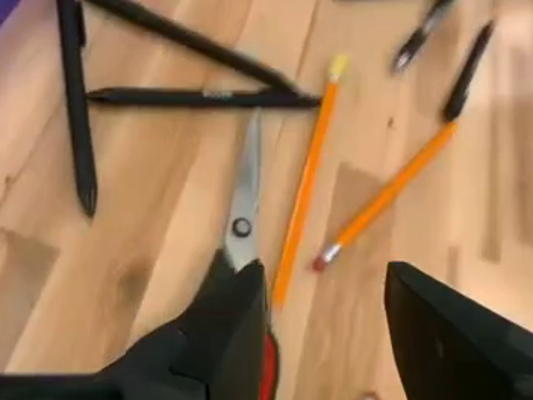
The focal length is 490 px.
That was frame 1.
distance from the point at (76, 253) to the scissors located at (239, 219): 3.3 in
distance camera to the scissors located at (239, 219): 10.6 in
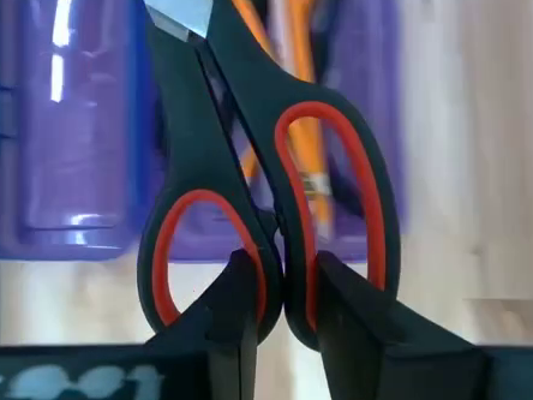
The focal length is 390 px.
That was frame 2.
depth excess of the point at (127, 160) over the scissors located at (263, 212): 4.6 in
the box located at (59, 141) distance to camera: 10.6 in
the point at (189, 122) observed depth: 3.9 in
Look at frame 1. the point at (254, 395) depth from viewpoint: 3.5 in
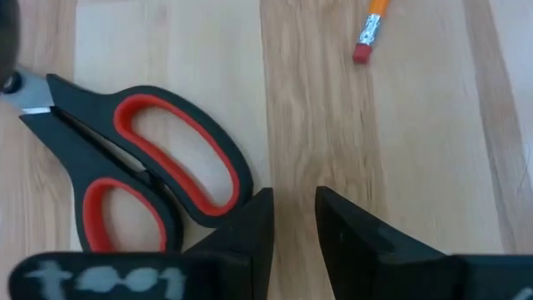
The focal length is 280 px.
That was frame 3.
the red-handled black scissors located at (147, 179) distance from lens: 4.7 in
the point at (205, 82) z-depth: 5.0 in
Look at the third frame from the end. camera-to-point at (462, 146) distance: 14.5 in
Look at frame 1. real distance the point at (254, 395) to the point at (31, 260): 6.9 in
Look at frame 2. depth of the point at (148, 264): 4.0 in
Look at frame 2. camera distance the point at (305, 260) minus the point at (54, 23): -7.0 in
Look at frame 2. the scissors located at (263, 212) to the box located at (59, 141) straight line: 9.0 in
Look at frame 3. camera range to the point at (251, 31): 5.1 in
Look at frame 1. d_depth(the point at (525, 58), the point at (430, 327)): 14.5 in
